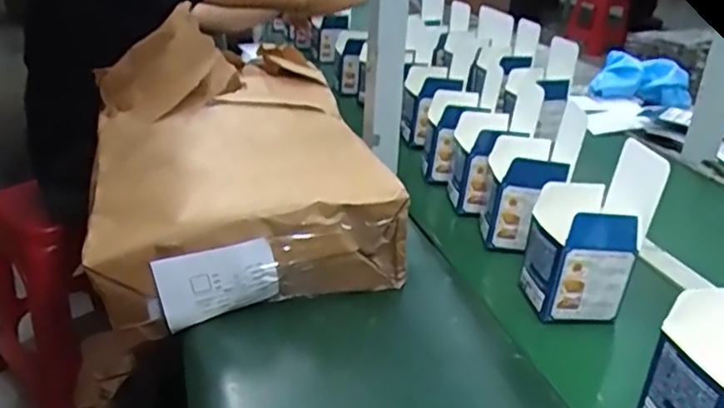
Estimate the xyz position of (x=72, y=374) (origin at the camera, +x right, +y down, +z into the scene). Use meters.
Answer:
(-0.631, 0.371, 1.406)

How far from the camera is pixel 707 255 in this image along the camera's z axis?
1.018 m

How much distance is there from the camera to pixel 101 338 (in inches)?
52.36

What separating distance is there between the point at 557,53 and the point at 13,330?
1430mm

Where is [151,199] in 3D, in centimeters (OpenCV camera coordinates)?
(-22.6, -0.5, 69.3)

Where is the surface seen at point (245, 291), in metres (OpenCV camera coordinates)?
(-0.116, 0.086, 0.640)

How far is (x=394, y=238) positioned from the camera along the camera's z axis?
66.6 centimetres

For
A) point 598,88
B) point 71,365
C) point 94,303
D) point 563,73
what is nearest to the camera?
point 563,73

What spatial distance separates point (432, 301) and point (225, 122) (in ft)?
1.187

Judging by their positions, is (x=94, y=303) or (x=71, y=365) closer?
(x=71, y=365)

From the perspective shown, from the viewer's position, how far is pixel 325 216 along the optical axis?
63.4cm

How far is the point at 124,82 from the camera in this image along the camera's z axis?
936 millimetres

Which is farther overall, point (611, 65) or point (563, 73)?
point (611, 65)

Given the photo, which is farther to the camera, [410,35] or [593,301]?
[410,35]

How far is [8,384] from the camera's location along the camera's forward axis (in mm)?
1502

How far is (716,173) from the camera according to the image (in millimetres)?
998

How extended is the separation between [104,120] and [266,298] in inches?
16.09

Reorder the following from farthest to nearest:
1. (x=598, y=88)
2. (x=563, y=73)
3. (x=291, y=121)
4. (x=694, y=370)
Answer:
1. (x=598, y=88)
2. (x=563, y=73)
3. (x=291, y=121)
4. (x=694, y=370)

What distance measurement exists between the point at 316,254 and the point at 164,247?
0.148 m

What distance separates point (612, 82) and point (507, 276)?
635 mm

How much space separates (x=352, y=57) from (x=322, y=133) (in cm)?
47.1

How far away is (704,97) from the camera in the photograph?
994 mm

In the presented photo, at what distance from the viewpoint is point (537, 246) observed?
2.248 ft
